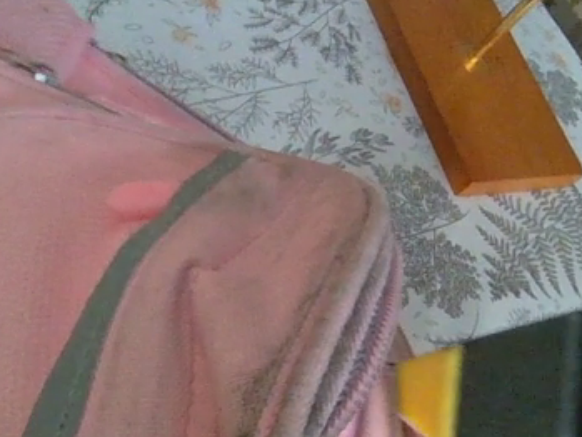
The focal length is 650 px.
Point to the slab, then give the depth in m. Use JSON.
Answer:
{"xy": [456, 65], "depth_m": 0.492}

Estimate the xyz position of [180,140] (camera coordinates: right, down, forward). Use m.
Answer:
(-0.054, -0.037, 0.319)

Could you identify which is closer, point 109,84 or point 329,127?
point 109,84

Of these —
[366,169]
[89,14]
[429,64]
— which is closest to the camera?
[89,14]

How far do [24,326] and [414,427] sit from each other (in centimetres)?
14.8

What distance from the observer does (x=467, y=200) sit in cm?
45.0

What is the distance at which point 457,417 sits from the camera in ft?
0.651

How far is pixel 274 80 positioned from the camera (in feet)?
1.387

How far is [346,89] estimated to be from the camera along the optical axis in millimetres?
450

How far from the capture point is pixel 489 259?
432mm

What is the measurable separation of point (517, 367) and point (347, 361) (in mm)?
117

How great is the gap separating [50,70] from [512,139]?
1.047 ft

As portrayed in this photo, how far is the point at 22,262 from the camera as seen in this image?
25.4 centimetres

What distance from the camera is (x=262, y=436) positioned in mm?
80

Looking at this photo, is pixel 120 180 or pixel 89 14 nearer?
pixel 120 180

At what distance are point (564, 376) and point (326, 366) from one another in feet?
0.393

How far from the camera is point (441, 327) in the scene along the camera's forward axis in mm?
384

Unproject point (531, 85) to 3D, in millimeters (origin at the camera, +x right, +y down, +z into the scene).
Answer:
(185, -101, 523)
